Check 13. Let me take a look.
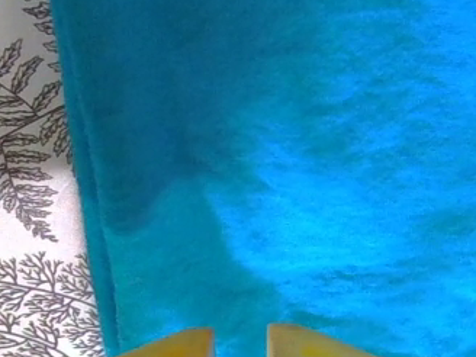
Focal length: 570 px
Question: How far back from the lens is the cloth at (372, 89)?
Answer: 12.9cm

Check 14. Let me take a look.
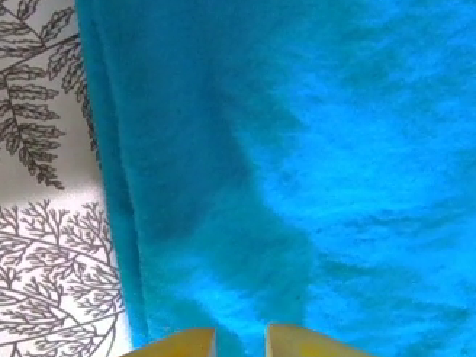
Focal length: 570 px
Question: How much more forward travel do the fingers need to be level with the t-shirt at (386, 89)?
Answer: 5.4cm

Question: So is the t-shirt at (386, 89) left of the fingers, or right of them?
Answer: right

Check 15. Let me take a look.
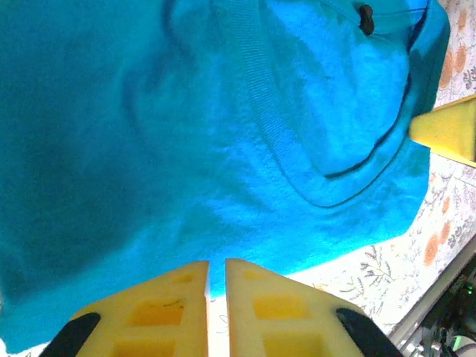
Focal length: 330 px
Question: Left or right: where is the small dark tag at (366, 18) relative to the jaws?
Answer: right

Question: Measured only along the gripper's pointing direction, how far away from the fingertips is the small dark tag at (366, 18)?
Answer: 11.2cm

